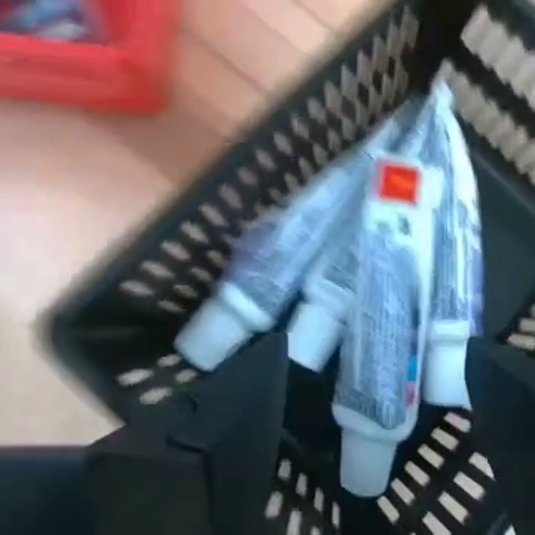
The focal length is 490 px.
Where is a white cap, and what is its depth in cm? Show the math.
Pixel: (366, 452)
Endpoints: (357, 496), (369, 439)
Size in the image = √((369 − 357)² + (496 − 439)²) = 58 px
True size ≈ 1.8 cm
Distance from the camera = focal length × true size ÷ size in the image = 490 × 1.8 ÷ 58 = 15.2 cm
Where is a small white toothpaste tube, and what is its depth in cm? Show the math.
Pixel: (376, 403)
Endpoints: (362, 495), (413, 163)
Size in the image = √((413 − 362)² + (495 − 163)²) = 336 px
True size ≈ 9.9 cm
Distance from the camera = focal length × true size ÷ size in the image = 490 × 9.9 ÷ 336 = 14.4 cm
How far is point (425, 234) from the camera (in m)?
0.141
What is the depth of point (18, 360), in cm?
15.7
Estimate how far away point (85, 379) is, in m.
0.109
